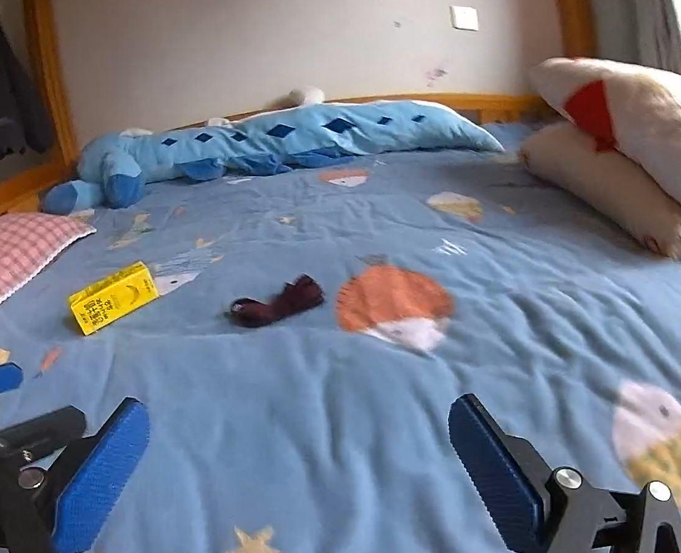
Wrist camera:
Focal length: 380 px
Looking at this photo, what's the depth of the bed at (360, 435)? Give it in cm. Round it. 26 cm
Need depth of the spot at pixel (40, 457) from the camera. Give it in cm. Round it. 11 cm
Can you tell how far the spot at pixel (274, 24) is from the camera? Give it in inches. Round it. 42 in
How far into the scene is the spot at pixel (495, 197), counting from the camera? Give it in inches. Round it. 30 in
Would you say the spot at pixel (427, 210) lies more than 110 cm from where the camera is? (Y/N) N
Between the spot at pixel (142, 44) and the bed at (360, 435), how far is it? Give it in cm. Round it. 143 cm
